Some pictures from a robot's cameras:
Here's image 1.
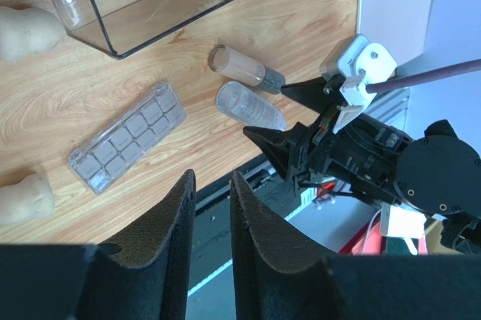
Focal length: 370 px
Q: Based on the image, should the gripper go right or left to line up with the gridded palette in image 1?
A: Left
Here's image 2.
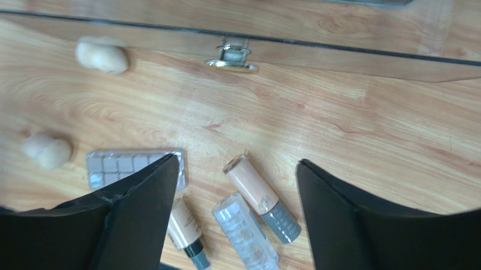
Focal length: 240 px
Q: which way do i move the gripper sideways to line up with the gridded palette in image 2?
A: Left
